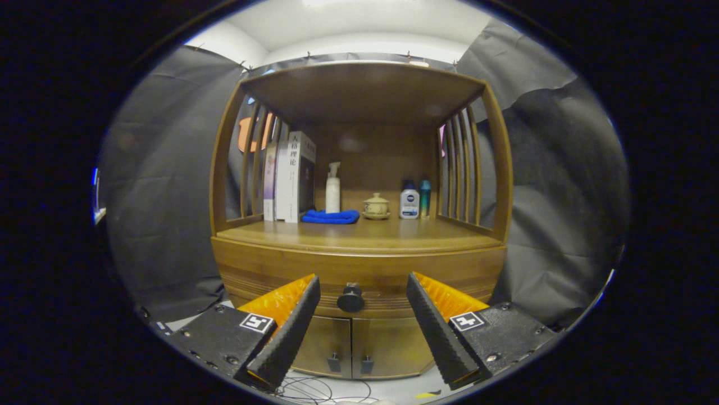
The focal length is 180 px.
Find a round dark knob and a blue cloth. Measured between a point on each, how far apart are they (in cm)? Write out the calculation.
Round dark knob: at (350, 302), depth ≈ 20.5 cm
Blue cloth: at (318, 217), depth ≈ 44.7 cm
Offset across the image ≈ 15.0 cm
Depth offset = 44.7 - 20.5 = 24.2 cm
Straight-line distance = sqrt(offset across the image^2 + depth offset^2) = sqrt(15.0^2 + 24.2^2) = 28.5 cm
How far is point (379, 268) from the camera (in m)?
0.244
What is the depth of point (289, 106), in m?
0.400
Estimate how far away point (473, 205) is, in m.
0.384
